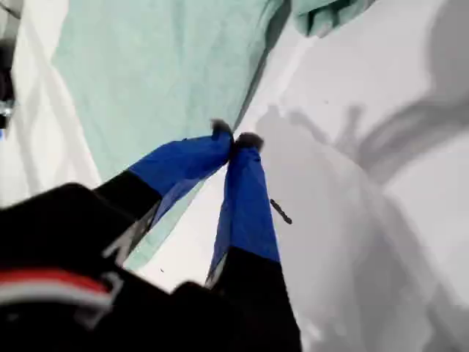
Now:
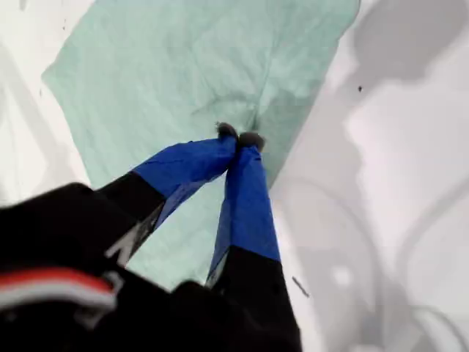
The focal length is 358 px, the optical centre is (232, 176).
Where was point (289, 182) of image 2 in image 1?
[258, 101]
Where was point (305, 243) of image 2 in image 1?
[285, 176]
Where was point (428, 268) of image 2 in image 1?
[450, 170]
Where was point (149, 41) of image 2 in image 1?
out of view
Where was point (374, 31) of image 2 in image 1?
out of view
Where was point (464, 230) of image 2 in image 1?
out of view
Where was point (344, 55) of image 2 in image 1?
out of view
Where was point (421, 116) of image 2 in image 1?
out of view
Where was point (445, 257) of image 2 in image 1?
out of view
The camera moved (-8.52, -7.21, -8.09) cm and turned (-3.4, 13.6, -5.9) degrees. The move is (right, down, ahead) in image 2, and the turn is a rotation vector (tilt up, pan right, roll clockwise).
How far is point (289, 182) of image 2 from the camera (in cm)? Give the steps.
Match in image 1: (258, 101)
Lens distortion: small
Corrected for the turn = (258, 101) rotated by (3.4, -13.6, 5.9) degrees = (181, 76)
Parallax in x = 181 - 289 = -108 px
Pixels from centre = 181 - 232 = -51 px
Depth = (focal length × move right - pixels from centre × move ahead) / parallax = (358 × (-8.52) - (-51) × (-8.09)) / (-108) = (-3050.16 - 412.59) / (-108) = -3462.75 / (-108) = 32.1 cm
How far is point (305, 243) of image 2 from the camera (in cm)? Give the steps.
Match in image 1: (285, 176)
Lens distortion: small
Corrected for the turn = (285, 176) rotated by (3.4, -13.6, 5.9) degrees = (201, 156)
Parallax in x = 201 - 305 = -104 px
Pixels from centre = 201 - 232 = -31 px
Depth = (focal length × move right - pixels from centre × move ahead) / parallax = (358 × (-8.52) - (-31) × (-8.09)) / (-104) = (-3050.16 - 250.79) / (-104) = -3300.95 / (-104) = 31.7 cm
